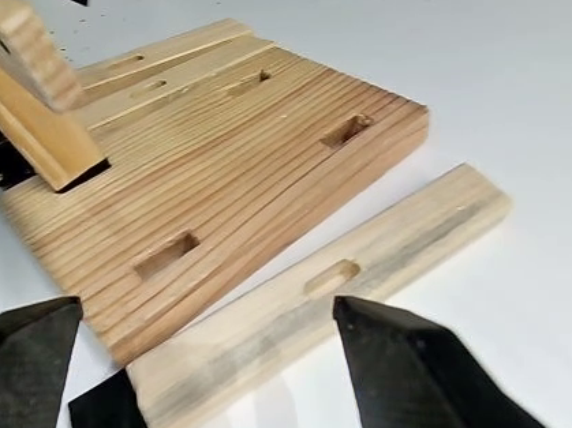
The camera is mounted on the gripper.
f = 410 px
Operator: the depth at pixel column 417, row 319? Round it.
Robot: About 8 centimeters
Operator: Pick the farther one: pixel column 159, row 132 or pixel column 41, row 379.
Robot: Pixel column 159, row 132
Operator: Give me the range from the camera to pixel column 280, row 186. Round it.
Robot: About 22 centimeters
